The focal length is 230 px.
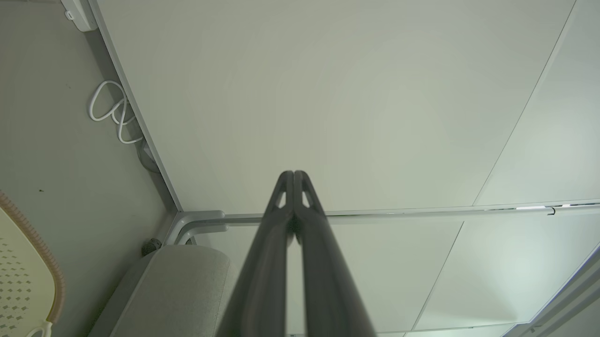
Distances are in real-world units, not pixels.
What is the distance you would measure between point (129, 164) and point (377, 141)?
80.1 cm

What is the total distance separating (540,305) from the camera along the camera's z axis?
1.301 metres

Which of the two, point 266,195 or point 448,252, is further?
point 448,252

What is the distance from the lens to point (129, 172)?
28.51 inches

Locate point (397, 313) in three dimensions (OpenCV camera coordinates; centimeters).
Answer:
(57.1, 89.7, 131.4)

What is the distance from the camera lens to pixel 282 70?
2.020ft

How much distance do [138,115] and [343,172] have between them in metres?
0.673

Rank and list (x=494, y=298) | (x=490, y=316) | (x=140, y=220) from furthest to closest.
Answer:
(x=490, y=316), (x=494, y=298), (x=140, y=220)

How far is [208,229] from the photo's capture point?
95.3 cm

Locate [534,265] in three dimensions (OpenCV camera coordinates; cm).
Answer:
(116.6, 52.1, 107.3)

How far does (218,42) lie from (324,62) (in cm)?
27.6

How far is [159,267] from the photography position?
0.611 m

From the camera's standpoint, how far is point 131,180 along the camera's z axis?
73.5 centimetres

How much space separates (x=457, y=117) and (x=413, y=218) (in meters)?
0.426

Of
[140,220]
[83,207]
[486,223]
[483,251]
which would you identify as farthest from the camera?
[483,251]

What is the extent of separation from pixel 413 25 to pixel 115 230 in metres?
0.986

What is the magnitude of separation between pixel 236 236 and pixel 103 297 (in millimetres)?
480

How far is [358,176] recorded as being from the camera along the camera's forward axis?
0.814 m

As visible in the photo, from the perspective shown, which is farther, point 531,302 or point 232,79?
point 531,302

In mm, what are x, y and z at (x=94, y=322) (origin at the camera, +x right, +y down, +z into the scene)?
(-528, 417, 553)

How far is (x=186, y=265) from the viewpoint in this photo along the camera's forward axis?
2.049 ft

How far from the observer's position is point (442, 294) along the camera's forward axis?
1.208 meters

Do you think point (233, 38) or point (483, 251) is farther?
point (483, 251)
